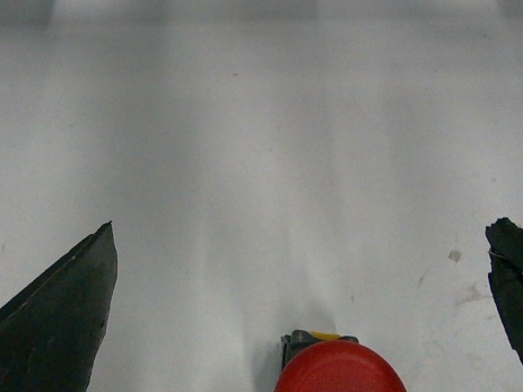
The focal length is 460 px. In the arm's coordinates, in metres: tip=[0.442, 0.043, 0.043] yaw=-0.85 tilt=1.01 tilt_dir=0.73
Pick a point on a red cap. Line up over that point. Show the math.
Red cap: pixel (341, 379)
Spot straight below the gripper: (287, 316)
Error right in the picture ≈ 0.011 m
Error up in the picture ≈ -0.024 m
Picture right, in the arm's axes = (cos(yaw), sin(yaw)) = (cos(-0.85), sin(-0.85)) = (0.660, -0.751)
Picture up, in the arm's axes = (-sin(yaw), cos(yaw)) = (0.751, 0.660)
Move = error right · picture right + error up · picture up = 0.011 · (0.660, -0.751) + (-0.024) · (0.751, 0.660) = (-0.011, -0.024) m
Target = tip + move = (0.442, 0.043) + (-0.011, -0.024) = (0.431, 0.019) m
Length of the move = √((-0.011)² + (-0.024)²) = 0.026 m
Lined up already (within 0.02 m)? 0.026 ≥ 0.02, so no
